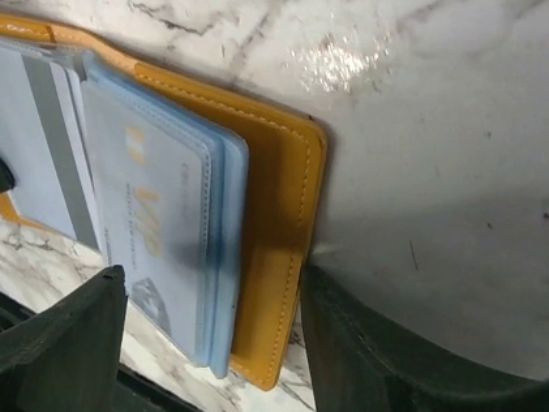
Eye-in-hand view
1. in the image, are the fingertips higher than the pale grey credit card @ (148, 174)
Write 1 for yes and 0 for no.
0
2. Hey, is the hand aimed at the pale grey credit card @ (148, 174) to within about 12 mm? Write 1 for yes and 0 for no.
0
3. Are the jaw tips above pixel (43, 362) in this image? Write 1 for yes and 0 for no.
1
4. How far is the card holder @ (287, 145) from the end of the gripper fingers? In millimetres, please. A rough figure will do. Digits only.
47
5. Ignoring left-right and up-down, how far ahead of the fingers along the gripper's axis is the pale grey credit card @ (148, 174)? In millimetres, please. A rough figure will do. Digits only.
23
